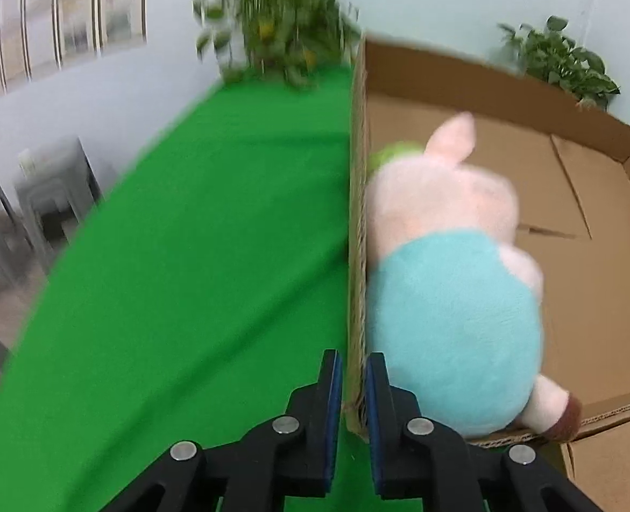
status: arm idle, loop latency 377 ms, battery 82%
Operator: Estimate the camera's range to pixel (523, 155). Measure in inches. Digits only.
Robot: 12.6
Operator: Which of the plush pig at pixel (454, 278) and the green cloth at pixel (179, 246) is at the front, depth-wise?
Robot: plush pig
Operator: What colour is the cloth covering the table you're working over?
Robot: Green
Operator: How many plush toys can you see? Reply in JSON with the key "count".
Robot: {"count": 1}
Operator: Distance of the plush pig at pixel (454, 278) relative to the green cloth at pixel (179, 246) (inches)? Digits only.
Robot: 10.2
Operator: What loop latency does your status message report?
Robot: 377 ms
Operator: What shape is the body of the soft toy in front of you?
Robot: Rounded, like an oval
